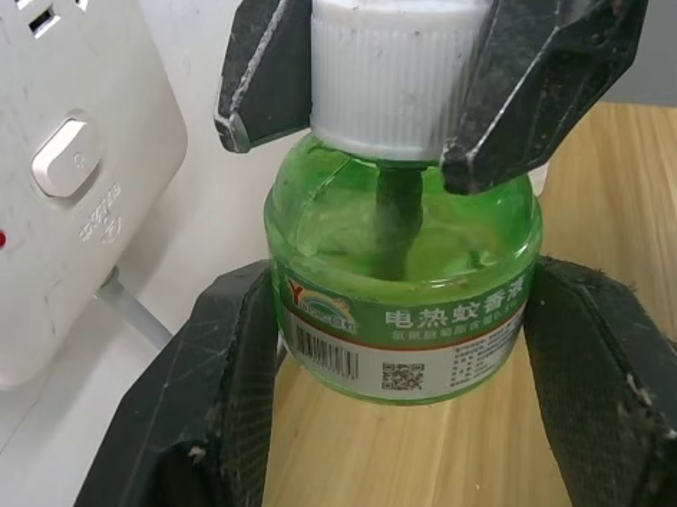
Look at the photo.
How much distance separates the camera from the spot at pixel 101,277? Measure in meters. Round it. About 0.15 meters.
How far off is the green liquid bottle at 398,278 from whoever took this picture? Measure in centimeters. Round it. About 7 centimeters.
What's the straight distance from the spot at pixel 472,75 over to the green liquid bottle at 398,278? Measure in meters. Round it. About 0.03 meters.
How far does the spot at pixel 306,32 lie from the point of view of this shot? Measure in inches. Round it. About 3 inches.
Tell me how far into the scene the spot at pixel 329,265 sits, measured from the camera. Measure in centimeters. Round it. About 8 centimeters.
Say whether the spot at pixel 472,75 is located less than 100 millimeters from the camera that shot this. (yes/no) Yes.
